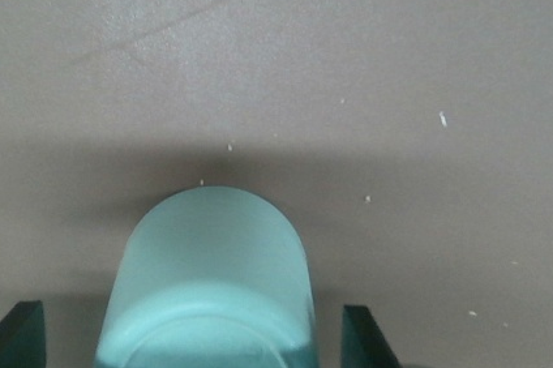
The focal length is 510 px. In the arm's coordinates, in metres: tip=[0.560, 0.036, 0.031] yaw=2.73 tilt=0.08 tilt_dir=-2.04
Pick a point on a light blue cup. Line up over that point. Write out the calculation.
Light blue cup: at (206, 359)
Where the gripper would land: (198, 317)
Error right in the picture ≈ 0.005 m
Error up in the picture ≈ 0.009 m (measured in the arm's xy plane; from this camera angle, the point appears below the landing spot)
Picture right, in the arm's axes = (cos(yaw), sin(yaw)) = (cos(2.73), sin(2.73)) = (-0.916, 0.400)
Picture up, in the arm's axes = (-sin(yaw), cos(yaw)) = (-0.400, -0.916)
Move = error right × picture right + error up × picture up = 0.005 × (-0.916, 0.400) + 0.009 × (-0.400, -0.916) = (-0.008, -0.006) m
Target = tip + move = (0.560, 0.036) + (-0.008, -0.006) = (0.552, 0.030) m
Distance to move = √((-0.008)² + (-0.006)²) = 0.010 m
Lined up already (within 0.02 m)? 0.010 < 0.02, so yes
